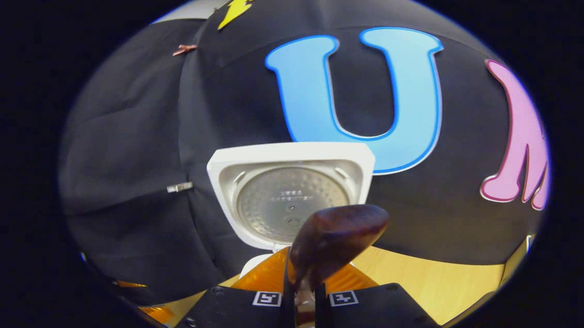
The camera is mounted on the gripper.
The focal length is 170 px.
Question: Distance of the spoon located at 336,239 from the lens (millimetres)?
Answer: 53 millimetres

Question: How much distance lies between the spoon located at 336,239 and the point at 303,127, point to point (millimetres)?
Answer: 234 millimetres

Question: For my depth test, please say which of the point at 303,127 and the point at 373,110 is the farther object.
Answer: the point at 303,127

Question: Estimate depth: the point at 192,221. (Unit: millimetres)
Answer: 692 millimetres

